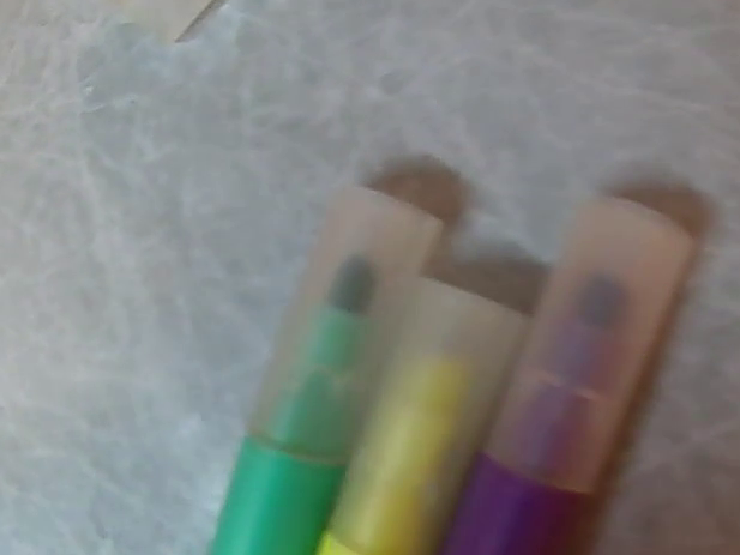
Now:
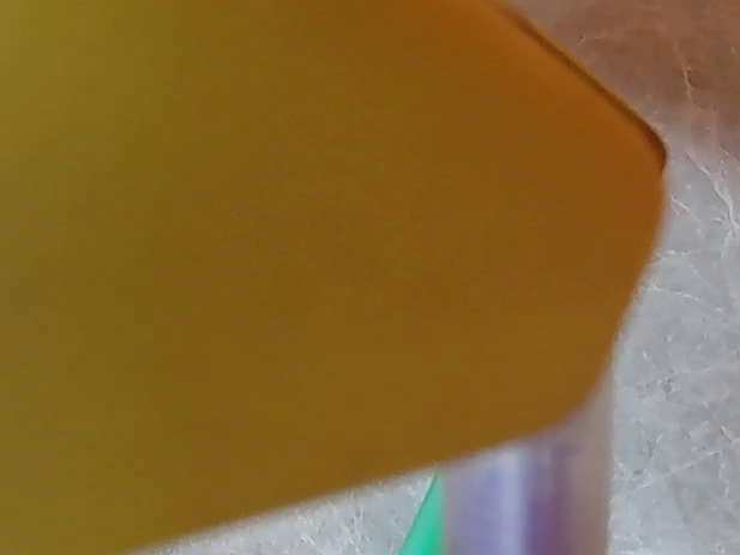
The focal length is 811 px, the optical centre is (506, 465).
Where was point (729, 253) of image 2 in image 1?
out of view
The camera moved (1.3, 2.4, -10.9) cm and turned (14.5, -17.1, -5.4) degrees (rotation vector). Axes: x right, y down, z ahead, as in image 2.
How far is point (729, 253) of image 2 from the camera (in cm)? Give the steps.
Match in image 1: out of view, so can't triangulate
Estimated depth: about 20.3 cm
